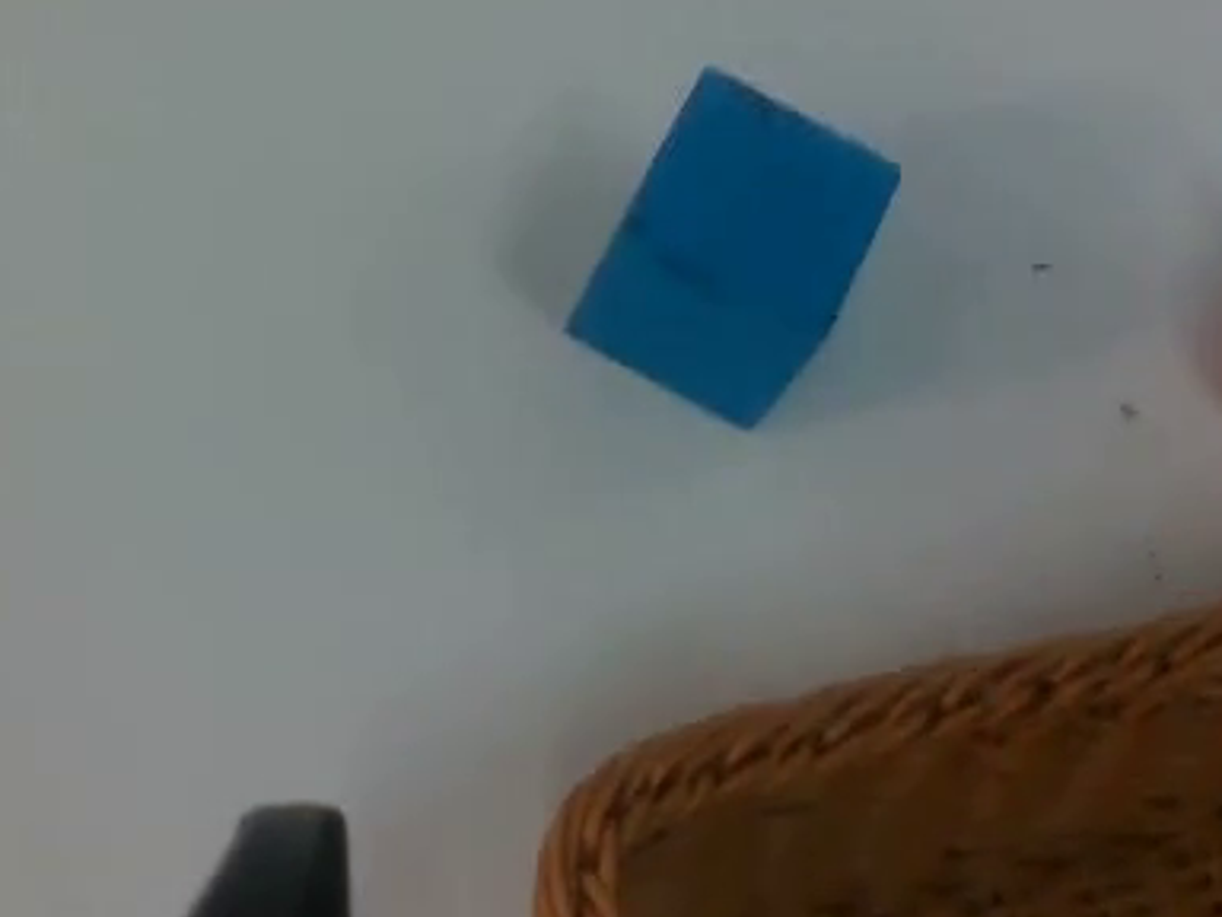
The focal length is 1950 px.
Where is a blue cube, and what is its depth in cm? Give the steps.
Pixel: (733, 249)
Opposite edges: (665, 386), (809, 119)
Apparent size = sqrt((809 - 665)**2 + (386 - 119)**2) = 303 px
Real size ~ 6.7 cm
Distance = focal length * real size / apparent size = 1950 * 6.7 / 303 = 43.1 cm
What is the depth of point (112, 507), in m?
0.414
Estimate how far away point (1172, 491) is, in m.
0.459
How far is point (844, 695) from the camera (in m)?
0.352
